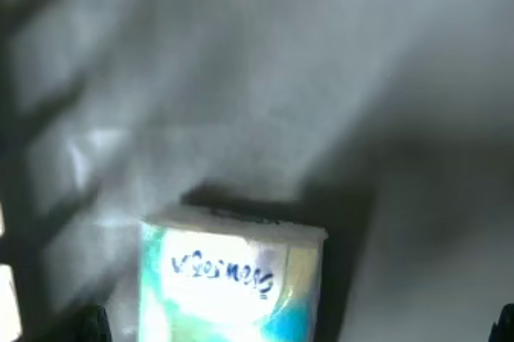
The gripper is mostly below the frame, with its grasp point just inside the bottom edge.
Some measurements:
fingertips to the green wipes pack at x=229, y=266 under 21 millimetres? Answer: No.
